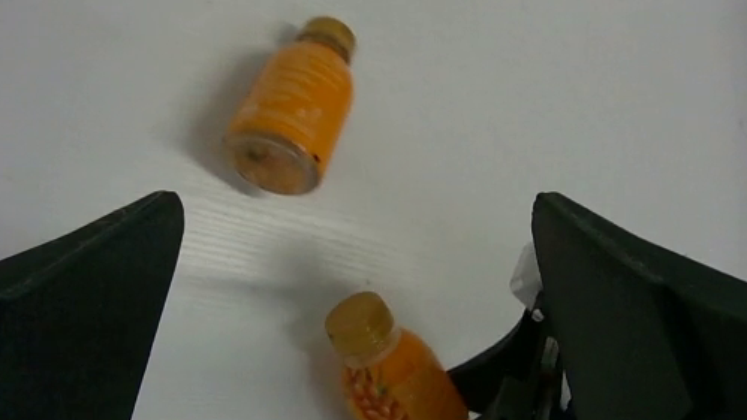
open gripper how much for the yellow cap at [360, 325]? No need to be exact. 38 mm.
Compute the depth of the orange bottle at [401, 396] in camera coordinates. No need to be exact. 325 mm.
depth of the yellow cap at [360, 325]
No need to be exact. 344 mm.
